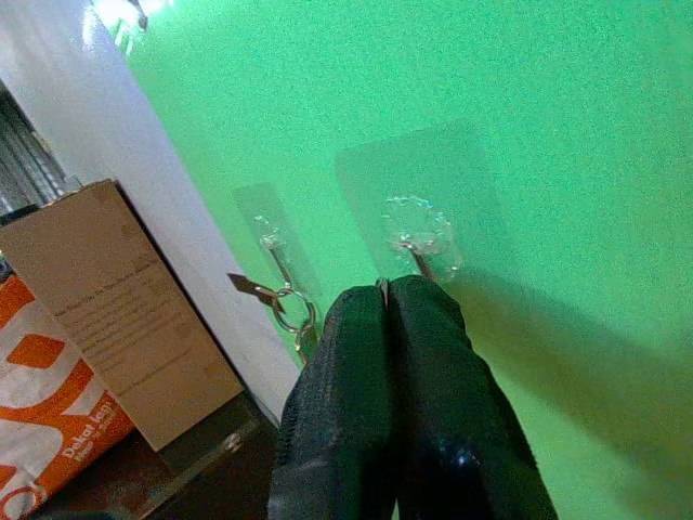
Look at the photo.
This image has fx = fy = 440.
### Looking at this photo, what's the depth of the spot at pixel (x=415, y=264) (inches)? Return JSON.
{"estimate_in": 4.5}

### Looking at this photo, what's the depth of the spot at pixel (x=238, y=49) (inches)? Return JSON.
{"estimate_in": 5.0}

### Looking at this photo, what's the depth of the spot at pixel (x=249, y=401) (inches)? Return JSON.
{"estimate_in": 25.7}

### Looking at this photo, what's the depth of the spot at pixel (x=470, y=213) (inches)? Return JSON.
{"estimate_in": 3.5}

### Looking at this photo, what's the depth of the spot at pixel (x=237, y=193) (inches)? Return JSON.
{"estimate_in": 7.9}

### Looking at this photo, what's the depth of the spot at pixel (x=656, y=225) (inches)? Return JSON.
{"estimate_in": 2.5}

